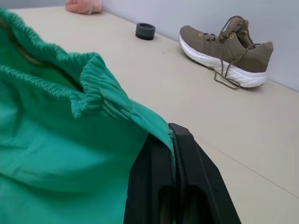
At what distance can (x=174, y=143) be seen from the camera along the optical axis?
0.073m

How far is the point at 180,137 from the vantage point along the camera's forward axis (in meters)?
0.074

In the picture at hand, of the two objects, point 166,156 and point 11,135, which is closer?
point 166,156

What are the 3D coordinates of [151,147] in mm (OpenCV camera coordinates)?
(1, 13, 69)

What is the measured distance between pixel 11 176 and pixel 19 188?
1.2 centimetres

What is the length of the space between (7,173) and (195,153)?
0.506 ft

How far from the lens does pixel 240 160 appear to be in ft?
0.924

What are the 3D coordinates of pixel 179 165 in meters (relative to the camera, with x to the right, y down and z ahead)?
(0.011, 0.019, 0.065)

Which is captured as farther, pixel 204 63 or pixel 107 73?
pixel 204 63

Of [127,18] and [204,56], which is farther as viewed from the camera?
[127,18]

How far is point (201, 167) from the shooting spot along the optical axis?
2.53 inches

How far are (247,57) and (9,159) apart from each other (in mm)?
495

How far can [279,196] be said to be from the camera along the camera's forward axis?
24.6 cm

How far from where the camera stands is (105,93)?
0.072 meters

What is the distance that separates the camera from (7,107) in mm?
156

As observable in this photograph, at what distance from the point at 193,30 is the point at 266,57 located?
0.694ft

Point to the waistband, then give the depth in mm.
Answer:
[100, 89], 73 mm

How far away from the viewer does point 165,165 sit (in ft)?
0.208
